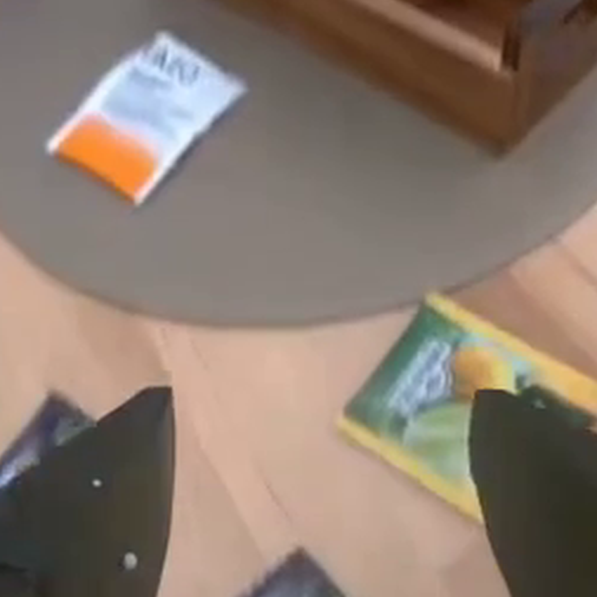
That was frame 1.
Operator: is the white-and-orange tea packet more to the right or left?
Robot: left
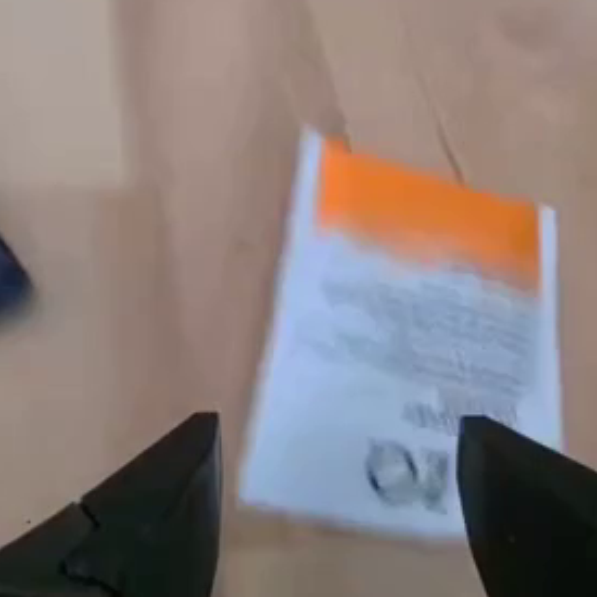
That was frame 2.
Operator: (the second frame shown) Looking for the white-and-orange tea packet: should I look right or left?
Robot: right
